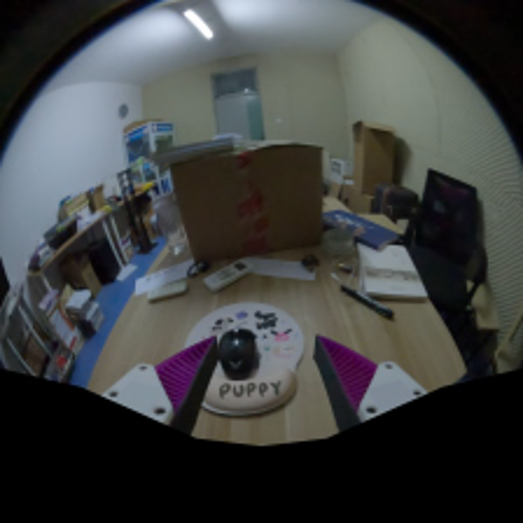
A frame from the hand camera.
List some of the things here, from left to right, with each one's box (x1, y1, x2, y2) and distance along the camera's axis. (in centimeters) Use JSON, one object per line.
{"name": "cardboard box", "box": [86, 184, 107, 212], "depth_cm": 173.7}
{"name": "white paper sheet", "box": [135, 259, 194, 294], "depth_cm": 59.9}
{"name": "white remote control", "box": [147, 280, 187, 301], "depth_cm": 50.4}
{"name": "clear plastic bottle", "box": [152, 194, 187, 254], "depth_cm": 64.2}
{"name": "cardboard box", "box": [170, 142, 322, 262], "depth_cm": 53.7}
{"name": "round mouse pad", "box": [184, 301, 304, 416], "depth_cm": 36.6}
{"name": "white remote control", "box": [203, 259, 252, 292], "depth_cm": 54.7}
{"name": "black computer mouse", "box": [217, 329, 259, 381], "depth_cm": 30.1}
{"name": "white paper sheet", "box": [247, 257, 315, 280], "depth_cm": 57.3}
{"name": "blue book", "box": [322, 210, 399, 250], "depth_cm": 59.8}
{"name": "clear glass cup", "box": [322, 226, 357, 287], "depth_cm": 55.5}
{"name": "black pen", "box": [332, 273, 395, 320], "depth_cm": 39.8}
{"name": "cardboard box", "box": [341, 184, 374, 215], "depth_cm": 225.1}
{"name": "cardboard box", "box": [353, 121, 395, 196], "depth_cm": 156.3}
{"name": "white notebook", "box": [357, 243, 427, 299], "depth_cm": 46.0}

